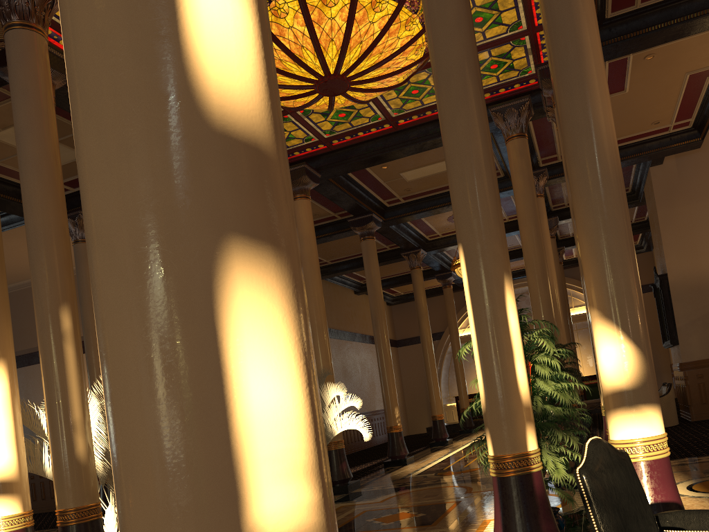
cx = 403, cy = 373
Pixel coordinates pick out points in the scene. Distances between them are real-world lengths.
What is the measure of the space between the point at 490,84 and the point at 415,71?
1.52m

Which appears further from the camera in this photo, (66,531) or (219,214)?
(66,531)

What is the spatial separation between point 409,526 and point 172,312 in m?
6.19

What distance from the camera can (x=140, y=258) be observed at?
883mm

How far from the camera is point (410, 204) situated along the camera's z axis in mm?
14557

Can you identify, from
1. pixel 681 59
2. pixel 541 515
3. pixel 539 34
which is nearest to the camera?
pixel 541 515

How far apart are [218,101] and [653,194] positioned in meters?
14.9

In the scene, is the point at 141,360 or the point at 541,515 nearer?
the point at 141,360

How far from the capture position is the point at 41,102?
18.2 feet

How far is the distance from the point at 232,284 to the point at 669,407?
13520 millimetres

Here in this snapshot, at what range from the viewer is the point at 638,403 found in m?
3.87

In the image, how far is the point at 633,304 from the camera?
3907 millimetres

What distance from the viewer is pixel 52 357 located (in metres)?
5.36

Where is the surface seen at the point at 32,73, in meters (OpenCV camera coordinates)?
(-3.43, -2.75, 5.53)

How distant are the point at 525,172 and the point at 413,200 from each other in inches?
203

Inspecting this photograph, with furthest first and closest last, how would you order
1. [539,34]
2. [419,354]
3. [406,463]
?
1. [419,354]
2. [406,463]
3. [539,34]

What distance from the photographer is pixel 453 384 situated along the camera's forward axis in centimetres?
2657

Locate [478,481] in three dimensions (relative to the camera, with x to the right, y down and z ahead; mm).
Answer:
(1224, 1692, 9396)

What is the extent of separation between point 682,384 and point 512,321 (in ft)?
37.6

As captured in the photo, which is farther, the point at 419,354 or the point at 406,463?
the point at 419,354

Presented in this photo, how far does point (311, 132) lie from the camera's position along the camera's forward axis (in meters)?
10.1

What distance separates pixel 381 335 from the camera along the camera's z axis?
1401 centimetres

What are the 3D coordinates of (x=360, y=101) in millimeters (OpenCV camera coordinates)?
(-646, -3870, 8575)
